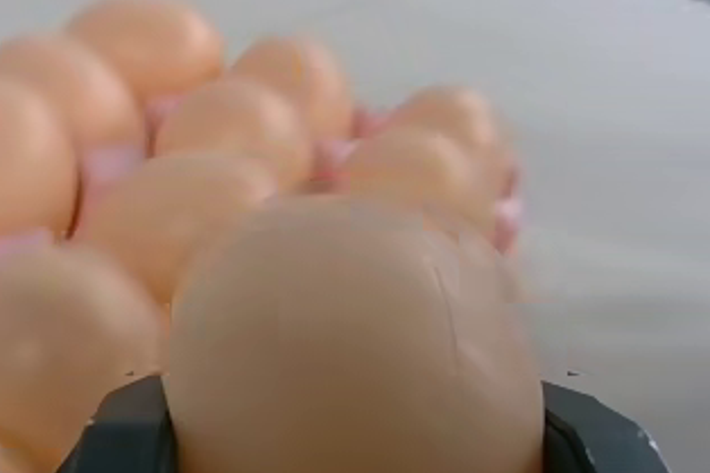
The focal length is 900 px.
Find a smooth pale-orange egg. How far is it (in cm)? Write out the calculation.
Pixel: (351, 379)
Edges: (175, 428), (541, 428)
Apparent span = 541 - 175 = 366 px
True span: about 3.3 cm
Depth = focal length * true span / apparent span = 900 * 3.3 / 366 = 8.1 cm
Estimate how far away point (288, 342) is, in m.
0.078
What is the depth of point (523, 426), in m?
0.079
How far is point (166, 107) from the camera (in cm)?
24.3
